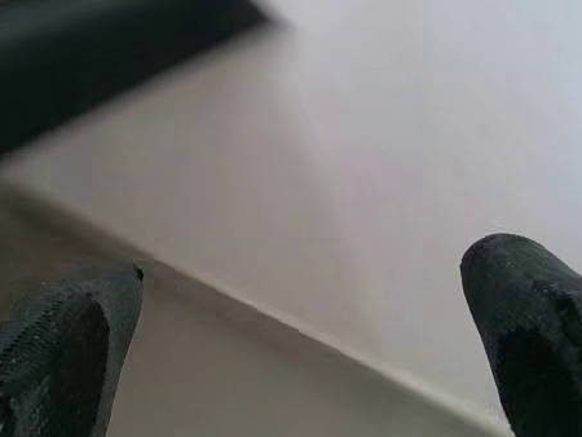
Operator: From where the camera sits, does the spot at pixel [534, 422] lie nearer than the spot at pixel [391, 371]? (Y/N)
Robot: Y
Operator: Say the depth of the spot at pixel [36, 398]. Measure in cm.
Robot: 6.3
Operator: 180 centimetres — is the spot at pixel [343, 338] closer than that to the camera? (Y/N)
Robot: Y
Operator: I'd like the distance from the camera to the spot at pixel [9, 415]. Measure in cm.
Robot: 5.9
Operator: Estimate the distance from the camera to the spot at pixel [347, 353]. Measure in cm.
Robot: 92.6
